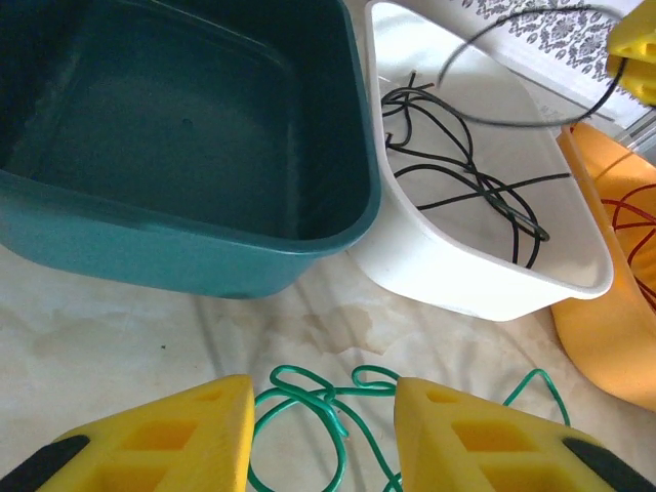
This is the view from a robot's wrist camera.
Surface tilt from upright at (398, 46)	8 degrees
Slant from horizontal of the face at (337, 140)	86 degrees
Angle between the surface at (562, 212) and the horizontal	80 degrees
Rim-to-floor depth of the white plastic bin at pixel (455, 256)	0.063 m
